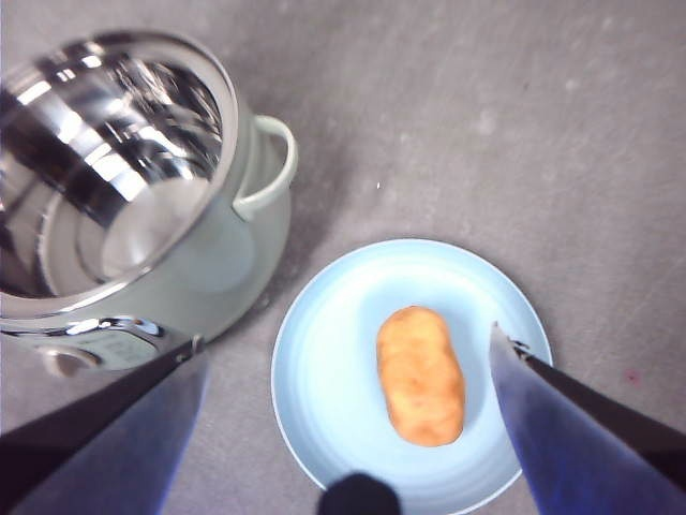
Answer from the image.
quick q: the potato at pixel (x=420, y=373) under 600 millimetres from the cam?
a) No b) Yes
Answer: b)
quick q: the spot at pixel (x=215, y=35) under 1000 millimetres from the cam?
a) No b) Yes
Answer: b)
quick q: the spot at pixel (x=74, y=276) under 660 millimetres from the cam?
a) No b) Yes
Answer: b)
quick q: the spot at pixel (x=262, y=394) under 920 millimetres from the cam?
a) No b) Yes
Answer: b)
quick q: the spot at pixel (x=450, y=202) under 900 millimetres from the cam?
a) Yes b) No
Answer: a)
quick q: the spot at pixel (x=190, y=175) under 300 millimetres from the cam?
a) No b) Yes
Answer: a)
